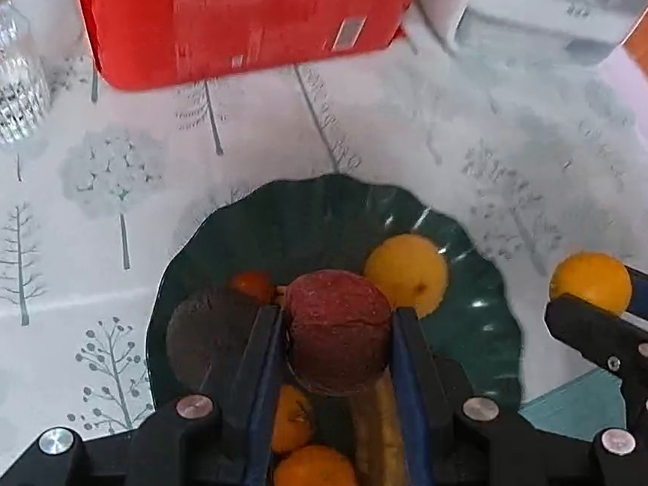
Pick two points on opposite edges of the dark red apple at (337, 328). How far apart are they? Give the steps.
Actual span ≈ 3.4 cm
Opposite edges: (337, 269), (337, 396)
Span in the image = 396 - 269 = 127 px
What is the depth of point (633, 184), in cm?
42.7
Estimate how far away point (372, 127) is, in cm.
39.3
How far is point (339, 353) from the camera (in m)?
0.108
